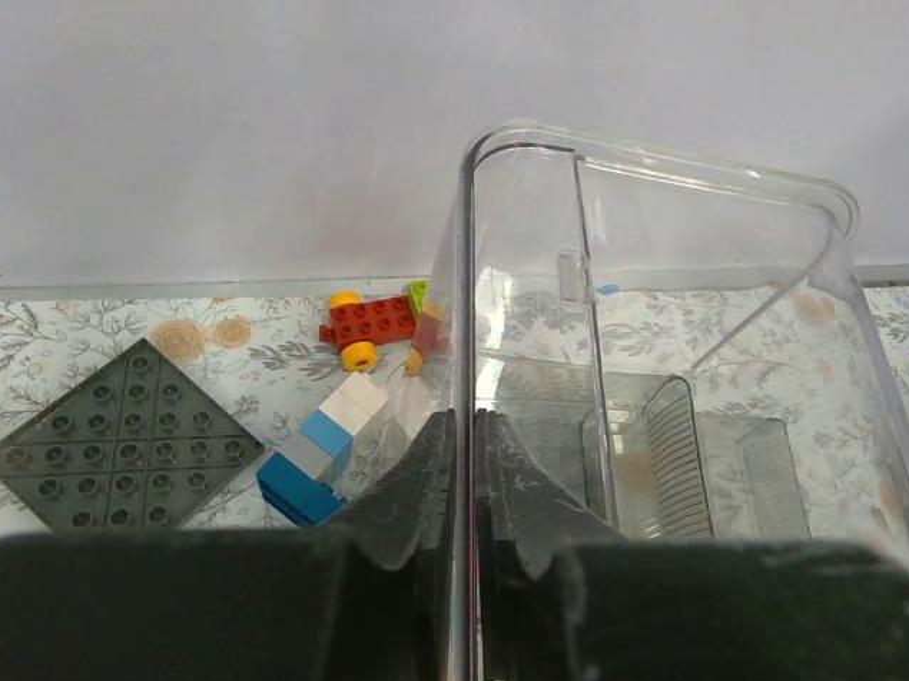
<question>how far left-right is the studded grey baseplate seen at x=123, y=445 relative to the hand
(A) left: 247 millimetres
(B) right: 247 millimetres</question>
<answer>A</answer>
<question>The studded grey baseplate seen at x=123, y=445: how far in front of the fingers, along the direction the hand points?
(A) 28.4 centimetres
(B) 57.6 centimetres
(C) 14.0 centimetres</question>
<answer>C</answer>
